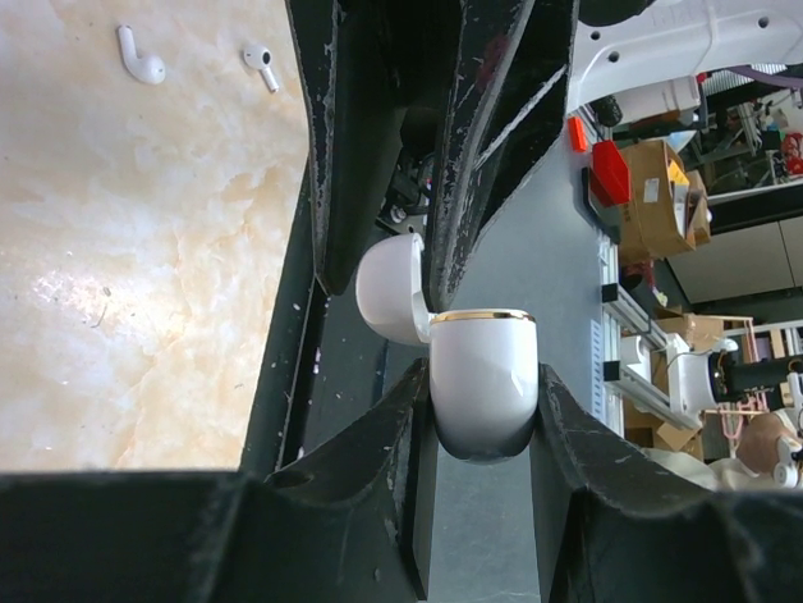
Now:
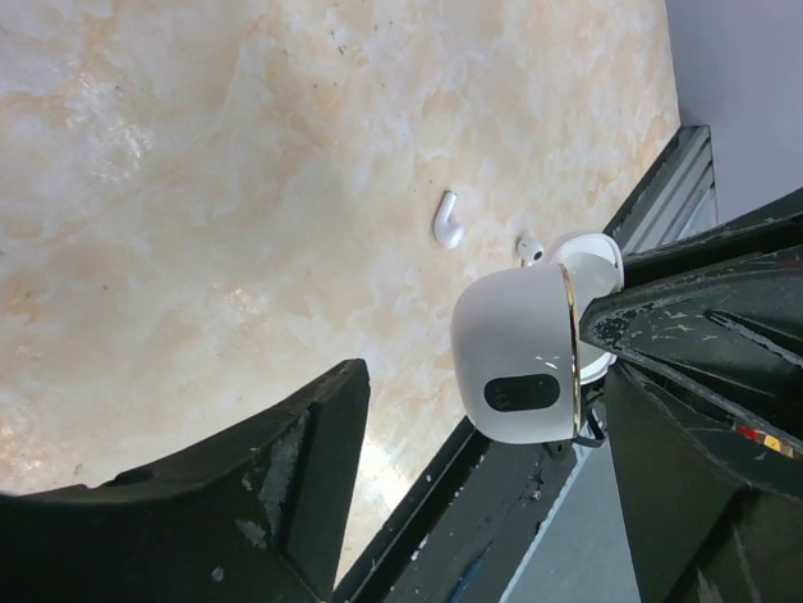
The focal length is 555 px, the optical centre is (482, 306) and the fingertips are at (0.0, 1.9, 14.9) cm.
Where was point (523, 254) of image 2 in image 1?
[253, 63]
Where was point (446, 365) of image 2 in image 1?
[239, 196]
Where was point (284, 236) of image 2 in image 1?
out of view
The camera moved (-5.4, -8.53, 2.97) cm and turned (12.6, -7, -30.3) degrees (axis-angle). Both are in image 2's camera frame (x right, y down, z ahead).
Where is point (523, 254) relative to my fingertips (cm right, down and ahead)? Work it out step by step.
In image 1: (253, 63)
Lens distortion: small
Corrected for the turn = (253, 63) rotated by (-12.6, 7, 30.3) degrees = (447, 142)
Shift in y = 142 - 254 = -112 px
Pixels from centre = 142 - 306 = -164 px
Depth = (focal length · move down - pixels from centre · move ahead) / shift = (555 · (-8.53) - (-164) · 2.97) / (-112) = (-4734.15 - (-487.08)) / (-112) = -4247.07 / (-112) = 37.9 cm
Right of the camera = (x - centre x) · depth / focal length = (523 - 482) · 37.9 / 555 = 2.8 cm
Down from the camera = (y - centre y) · depth / focal length = (254 - 306) · 37.9 / 555 = -3.6 cm
From the fingertips = (right, down, depth) - fingertips = (2.8, -3.6, 37.9) - (0.0, 1.9, 14.9) = (2.8, -5.5, 23.0) cm
Between the fingers? no
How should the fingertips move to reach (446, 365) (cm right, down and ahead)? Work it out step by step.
In image 1: (239, 196)
Lens distortion: small
Corrected for the turn = (239, 196) rotated by (-12.6, 7, 30.3) degrees = (372, 234)
Shift in y = 234 - 365 = -131 px
Pixels from centre = 234 - 306 = -72 px
Depth = (focal length · move down - pixels from centre · move ahead) / shift = (555 · (-8.53) - (-72) · 2.97) / (-131) = (-4734.15 - (-213.84)) / (-131) = -4520.31 / (-131) = 34.5 cm
Right of the camera = (x - centre x) · depth / focal length = (446 - 482) · 34.5 / 555 = -2.2 cm
Down from the camera = (y - centre y) · depth / focal length = (365 - 306) · 34.5 / 555 = 3.7 cm
From the fingertips = (right, down, depth) - fingertips = (-2.2, 3.7, 34.5) - (0.0, 1.9, 14.9) = (-2.2, 1.8, 19.6) cm
Between the fingers? no
